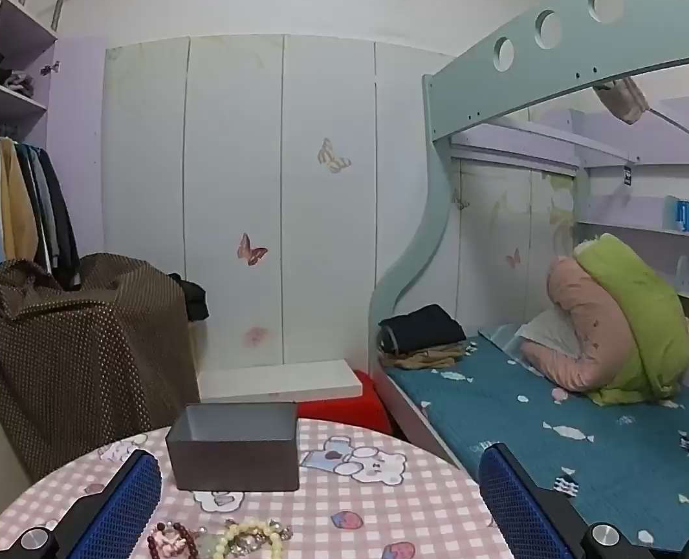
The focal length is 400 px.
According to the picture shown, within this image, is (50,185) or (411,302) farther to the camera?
(411,302)

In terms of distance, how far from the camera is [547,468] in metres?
0.830

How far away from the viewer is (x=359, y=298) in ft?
5.758

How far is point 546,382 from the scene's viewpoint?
1.362 m

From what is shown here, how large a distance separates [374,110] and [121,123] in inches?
42.64

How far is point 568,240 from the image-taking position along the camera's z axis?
1.942 metres

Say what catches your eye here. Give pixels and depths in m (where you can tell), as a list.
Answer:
- open grey metal box (233, 447): 0.378 m
- pale yellow bead bracelet (251, 554)
- dark red bead bracelet (174, 554)
- bed (614, 450): 0.866 m

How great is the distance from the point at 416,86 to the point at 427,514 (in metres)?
1.767

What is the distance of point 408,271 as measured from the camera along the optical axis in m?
1.758

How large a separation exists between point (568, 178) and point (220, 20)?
74.08 inches

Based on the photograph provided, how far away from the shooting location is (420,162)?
1728 millimetres

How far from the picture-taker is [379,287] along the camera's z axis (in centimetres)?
174.7

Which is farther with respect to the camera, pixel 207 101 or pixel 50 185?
pixel 207 101

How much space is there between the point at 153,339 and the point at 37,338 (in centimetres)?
32.8

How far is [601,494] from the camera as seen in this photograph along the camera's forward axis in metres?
0.696

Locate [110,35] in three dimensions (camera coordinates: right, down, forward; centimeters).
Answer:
(-100.7, -117.5, 135.1)

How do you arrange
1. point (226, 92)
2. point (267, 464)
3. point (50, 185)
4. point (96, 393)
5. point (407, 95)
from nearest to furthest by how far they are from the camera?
1. point (267, 464)
2. point (96, 393)
3. point (50, 185)
4. point (226, 92)
5. point (407, 95)

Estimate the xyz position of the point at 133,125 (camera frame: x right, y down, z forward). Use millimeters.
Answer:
(-863, -689, 1445)
